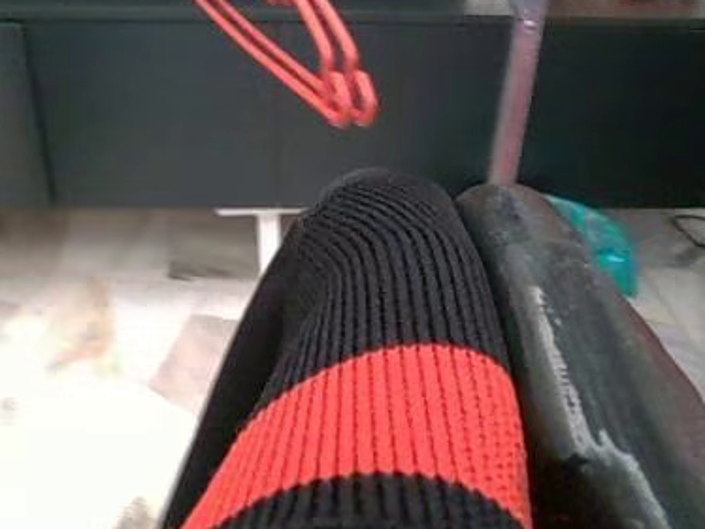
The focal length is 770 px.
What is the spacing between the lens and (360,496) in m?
0.067

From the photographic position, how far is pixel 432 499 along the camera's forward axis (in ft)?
0.220

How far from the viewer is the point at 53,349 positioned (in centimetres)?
128.1

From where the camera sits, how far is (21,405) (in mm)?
1171

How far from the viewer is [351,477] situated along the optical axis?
0.225 ft

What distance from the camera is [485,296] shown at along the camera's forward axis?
0.071 m

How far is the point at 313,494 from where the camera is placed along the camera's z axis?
68 millimetres

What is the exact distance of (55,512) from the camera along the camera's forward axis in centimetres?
101.5

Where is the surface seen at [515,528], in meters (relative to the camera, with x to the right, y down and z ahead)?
(0.014, 0.023, 0.069)

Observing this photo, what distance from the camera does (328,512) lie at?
65 millimetres

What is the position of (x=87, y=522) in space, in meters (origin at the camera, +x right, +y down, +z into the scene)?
(-0.350, 0.340, 1.006)
